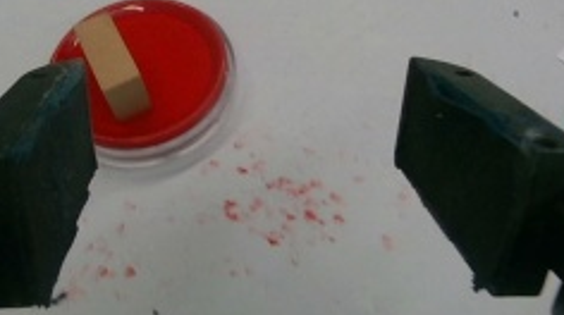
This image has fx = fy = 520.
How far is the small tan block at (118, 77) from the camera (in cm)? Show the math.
Actual size ≈ 4.2 cm
Edge pixels: (88, 17), (136, 113)
Size in pixels = √((136 − 88)² + (113 − 17)²) = 107 px
Depth = focal length × actual size ÷ size in pixels = 520 × 4.2 ÷ 107 = 20.4 cm
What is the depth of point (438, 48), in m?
0.223
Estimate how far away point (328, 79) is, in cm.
22.0
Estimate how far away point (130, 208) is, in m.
0.198
